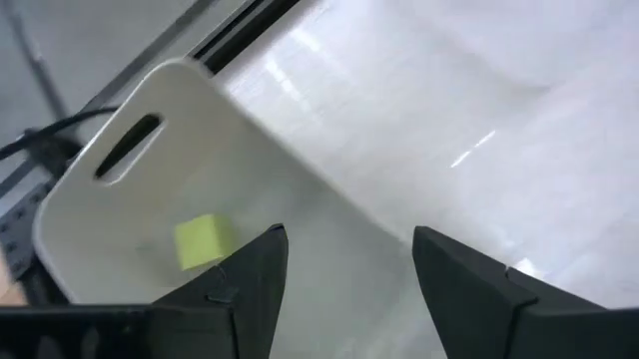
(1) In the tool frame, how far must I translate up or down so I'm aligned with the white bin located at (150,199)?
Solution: It's 0.037 m down.
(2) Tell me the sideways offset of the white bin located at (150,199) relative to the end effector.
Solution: 0.136 m to the left, more or less.
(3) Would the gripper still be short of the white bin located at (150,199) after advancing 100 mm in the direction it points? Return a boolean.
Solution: true
